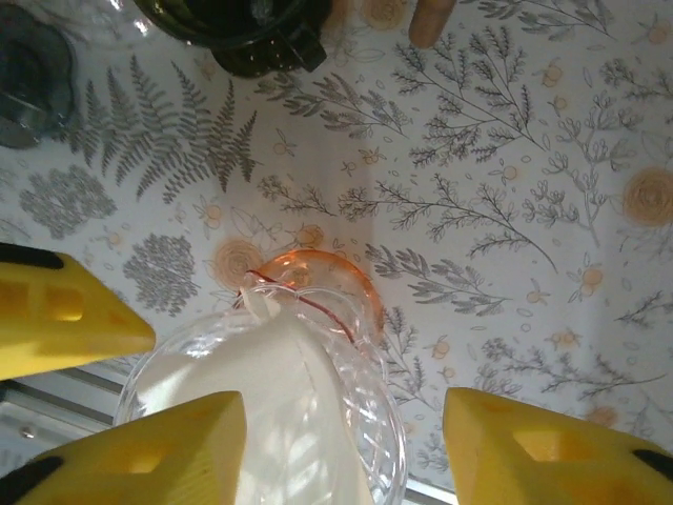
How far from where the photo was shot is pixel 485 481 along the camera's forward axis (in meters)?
0.070

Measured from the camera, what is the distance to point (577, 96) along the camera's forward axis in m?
0.270

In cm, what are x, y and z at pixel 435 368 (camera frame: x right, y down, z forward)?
(7.1, 8.6, 30.4)

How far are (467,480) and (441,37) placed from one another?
0.272m

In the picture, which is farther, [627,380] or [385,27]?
[627,380]

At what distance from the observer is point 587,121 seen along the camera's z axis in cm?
27.2

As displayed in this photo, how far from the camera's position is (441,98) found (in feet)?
0.908

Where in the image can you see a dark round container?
(242, 26)

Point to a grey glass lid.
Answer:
(32, 74)

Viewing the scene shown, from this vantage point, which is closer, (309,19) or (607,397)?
(309,19)

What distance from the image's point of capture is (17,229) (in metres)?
0.313

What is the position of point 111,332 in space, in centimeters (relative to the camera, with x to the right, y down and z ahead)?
(-6.9, 2.4, 12.3)

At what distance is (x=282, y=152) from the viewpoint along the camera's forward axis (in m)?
0.290

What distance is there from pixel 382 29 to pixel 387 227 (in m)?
0.133

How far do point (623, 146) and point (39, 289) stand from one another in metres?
0.327

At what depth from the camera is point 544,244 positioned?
285 mm

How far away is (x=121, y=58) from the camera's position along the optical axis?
289 millimetres

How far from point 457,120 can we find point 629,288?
169 millimetres
